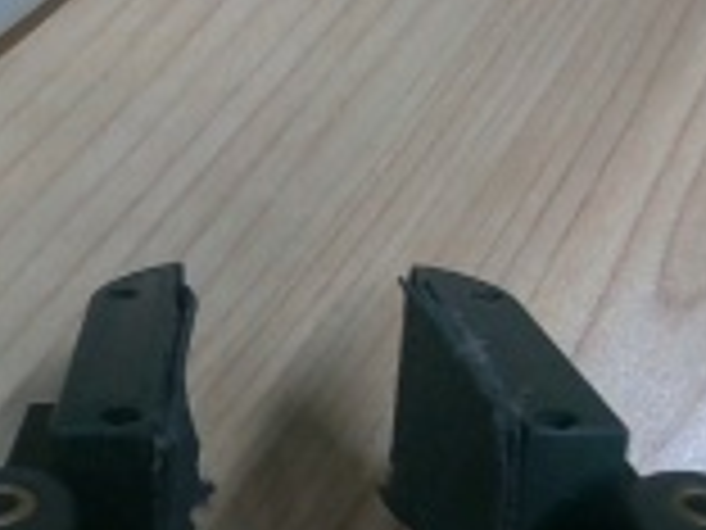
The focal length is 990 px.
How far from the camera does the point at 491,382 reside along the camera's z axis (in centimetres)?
7.8

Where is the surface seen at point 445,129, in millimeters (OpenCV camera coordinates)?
(12, -18, 138)

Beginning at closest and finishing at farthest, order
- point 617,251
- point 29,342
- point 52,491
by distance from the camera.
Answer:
1. point 52,491
2. point 29,342
3. point 617,251

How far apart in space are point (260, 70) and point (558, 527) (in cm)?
8.3

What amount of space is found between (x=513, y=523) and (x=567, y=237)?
6.5 centimetres

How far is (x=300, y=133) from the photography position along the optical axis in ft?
0.437

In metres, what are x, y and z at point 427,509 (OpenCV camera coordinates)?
(0.006, 0.022, 0.090)

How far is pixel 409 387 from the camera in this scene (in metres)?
0.095

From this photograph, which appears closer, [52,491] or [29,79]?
[52,491]

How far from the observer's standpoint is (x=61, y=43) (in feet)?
0.439

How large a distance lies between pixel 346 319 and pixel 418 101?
0.035m

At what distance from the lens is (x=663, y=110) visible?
5.73 inches

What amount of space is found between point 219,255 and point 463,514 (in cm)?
5.4

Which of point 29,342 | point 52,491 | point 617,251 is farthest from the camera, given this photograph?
point 617,251

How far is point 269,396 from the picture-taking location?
4.52 inches

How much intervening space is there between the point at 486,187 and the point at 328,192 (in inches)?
0.83

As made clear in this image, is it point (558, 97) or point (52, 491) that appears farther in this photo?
point (558, 97)

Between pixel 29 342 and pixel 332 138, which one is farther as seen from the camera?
pixel 332 138

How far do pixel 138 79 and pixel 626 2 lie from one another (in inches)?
2.89

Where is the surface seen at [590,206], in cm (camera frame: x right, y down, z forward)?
(3.0, -0.7, 13.6)

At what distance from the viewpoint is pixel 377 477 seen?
113mm

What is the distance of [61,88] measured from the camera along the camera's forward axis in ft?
0.428

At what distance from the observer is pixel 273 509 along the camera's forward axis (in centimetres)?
10.9
